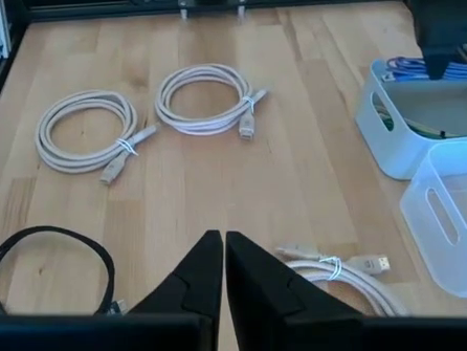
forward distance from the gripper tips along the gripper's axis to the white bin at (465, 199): 0.266 meters
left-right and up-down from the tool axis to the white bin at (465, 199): Right by 0.305 meters, down by 0.096 meters
